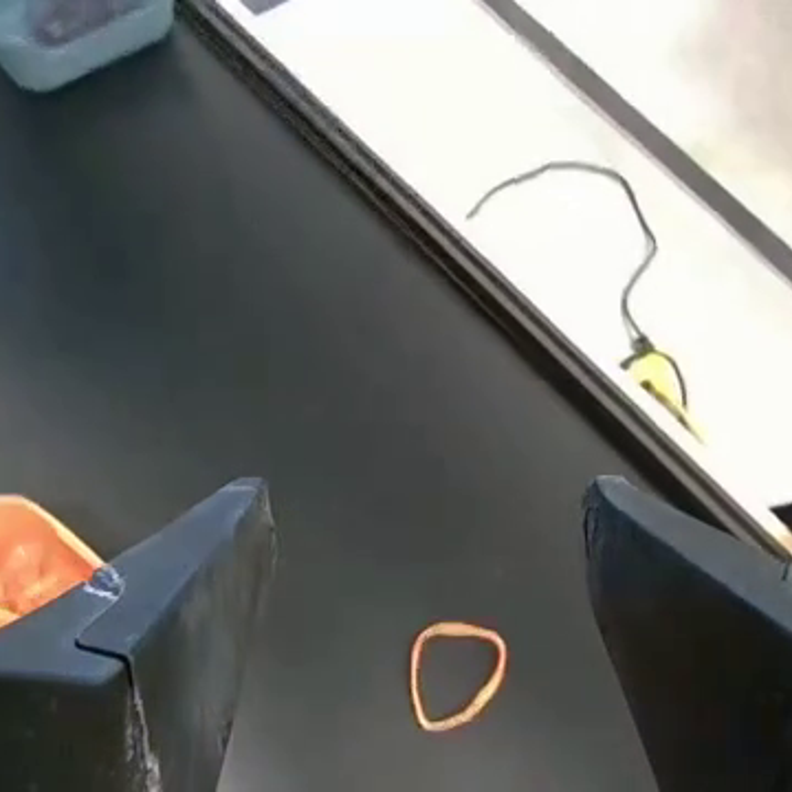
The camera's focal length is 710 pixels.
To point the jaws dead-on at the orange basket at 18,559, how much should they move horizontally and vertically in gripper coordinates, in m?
0.219 m left; 0.181 m down
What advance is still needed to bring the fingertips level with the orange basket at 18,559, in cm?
26.0 cm
